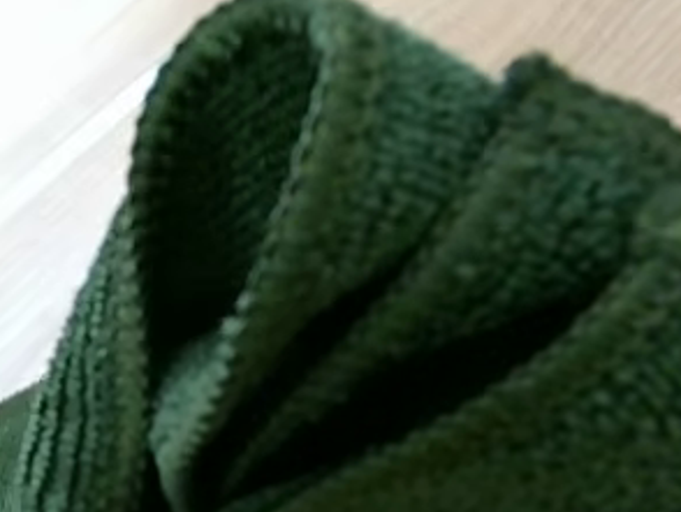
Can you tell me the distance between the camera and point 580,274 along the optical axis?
88mm

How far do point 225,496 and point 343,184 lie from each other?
0.039 metres

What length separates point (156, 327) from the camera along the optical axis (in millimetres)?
93

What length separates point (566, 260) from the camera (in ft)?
0.287

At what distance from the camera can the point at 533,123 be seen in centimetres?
8.4

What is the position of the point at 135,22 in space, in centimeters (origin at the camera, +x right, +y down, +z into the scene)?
(-8.7, -9.9, 38.2)

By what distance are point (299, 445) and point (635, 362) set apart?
0.034 meters

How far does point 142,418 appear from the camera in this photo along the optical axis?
0.092 meters

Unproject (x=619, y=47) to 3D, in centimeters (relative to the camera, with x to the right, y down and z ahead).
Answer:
(8.2, -6.1, 29.1)

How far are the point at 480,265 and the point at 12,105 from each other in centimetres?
33.8

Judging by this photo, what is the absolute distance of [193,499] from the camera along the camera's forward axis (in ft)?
0.314

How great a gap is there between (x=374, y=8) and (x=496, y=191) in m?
0.267

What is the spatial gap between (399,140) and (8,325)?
261mm

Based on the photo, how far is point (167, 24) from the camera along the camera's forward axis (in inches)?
14.70

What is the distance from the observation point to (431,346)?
0.090m

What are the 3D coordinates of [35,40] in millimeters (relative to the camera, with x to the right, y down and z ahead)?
(-138, -98, 400)

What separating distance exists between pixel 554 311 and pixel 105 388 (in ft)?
0.148

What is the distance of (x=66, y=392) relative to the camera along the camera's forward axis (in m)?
0.092
